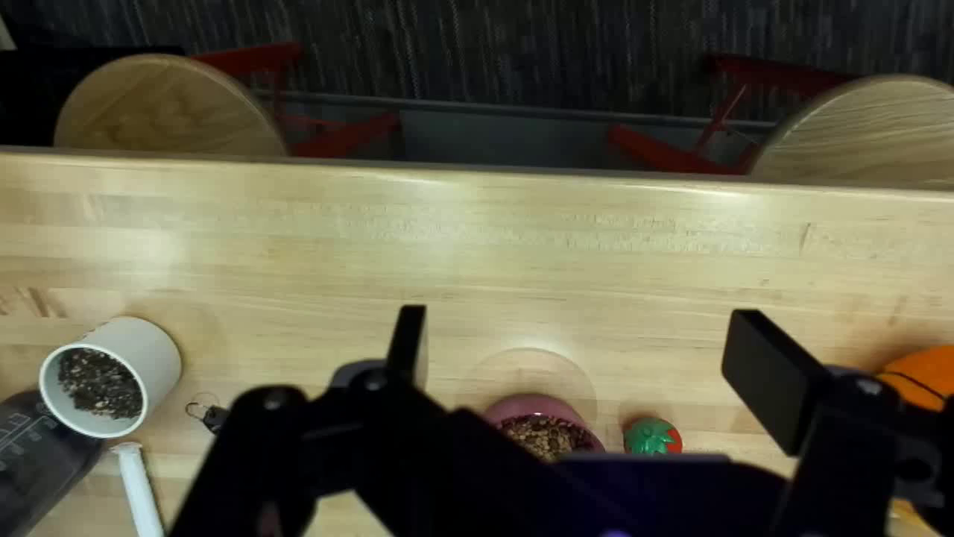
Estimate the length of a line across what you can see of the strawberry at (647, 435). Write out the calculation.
True span ≈ 4.4 cm
Opposite edges: (622, 435), (680, 435)
Apparent span = 680 − 622 = 58 px
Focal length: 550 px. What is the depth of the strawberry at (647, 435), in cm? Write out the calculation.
Distance from the camera = focal length × true span ÷ apparent span = 550 × 4.4 ÷ 58 = 41.7 cm
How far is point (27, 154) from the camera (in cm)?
41.2
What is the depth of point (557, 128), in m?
1.291
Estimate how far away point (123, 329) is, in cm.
43.0
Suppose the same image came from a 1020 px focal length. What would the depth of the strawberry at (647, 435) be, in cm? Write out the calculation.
Distance from the camera = focal length × true span ÷ apparent span = 1020 × 4.4 ÷ 58 = 77.4 cm
